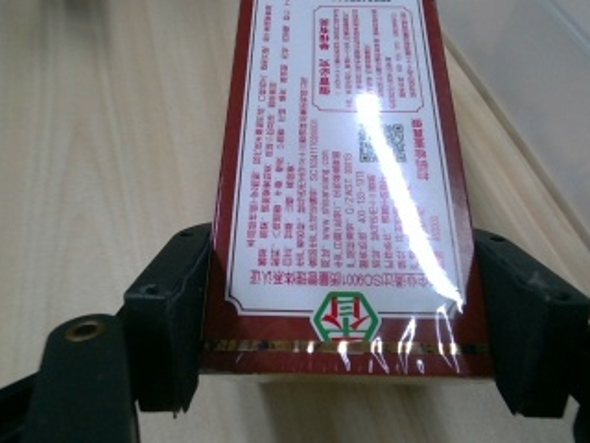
How far do you reckon pixel column 161, row 272 is from the white printed label near column 340, row 146?
4.4 cm

Which object lies further away from the lens, the white printed label near column 340, row 146 or pixel column 489, row 187?
pixel column 489, row 187

Quick one: depth of pixel column 316, row 54?
9.5 cm

Camera distance of pixel column 520, row 189?
14.3 cm

Please report the distance between the lens and pixel column 78, row 67.
18.4 cm

